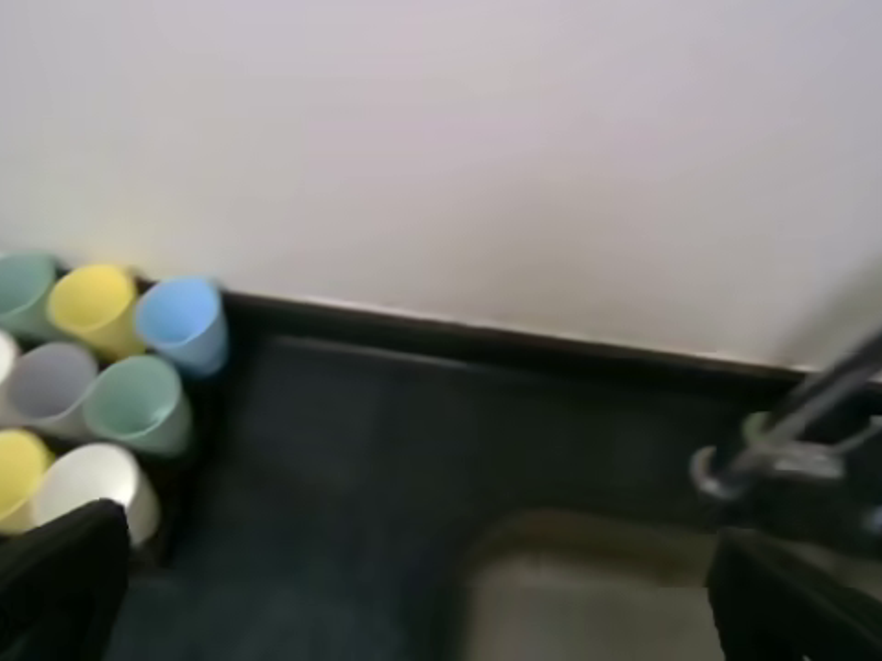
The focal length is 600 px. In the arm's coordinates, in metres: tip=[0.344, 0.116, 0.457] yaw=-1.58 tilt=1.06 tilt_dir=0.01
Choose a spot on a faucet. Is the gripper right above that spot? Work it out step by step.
Faucet: pixel (864, 369)
Going straight down, the gripper lands: below the picture
Offset right in the picture ≈ 0.291 m
Offset up in the picture ≈ 0.182 m
Picture right, in the arm's axes = (cos(yaw), sin(yaw)) = (cos(-1.58), sin(-1.58)) = (-0.009, -1.000)
Picture up, in the arm's axes = (-sin(yaw), cos(yaw)) = (1.000, -0.009)
Move = offset right × picture right + offset up × picture up = 0.291 × (-0.009, -1.000) + 0.182 × (1.000, -0.009) = (0.179, -0.293) m
Goal = tip + move = (0.344, 0.116) + (0.179, -0.293) = (0.523, -0.177) m
Distance to move = √(0.179² + (-0.293)²) = 0.343 m
Lined up (within 0.02 m)? 0.343 ≥ 0.02, so no
